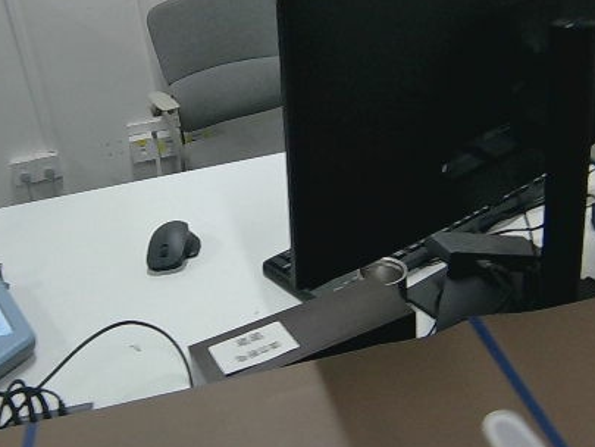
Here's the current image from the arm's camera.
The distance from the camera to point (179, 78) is 219 cm.
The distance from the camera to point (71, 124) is 236 cm.
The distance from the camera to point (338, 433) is 54 cm.
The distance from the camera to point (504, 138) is 73 cm.
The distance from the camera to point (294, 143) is 57 cm.
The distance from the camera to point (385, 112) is 61 cm.
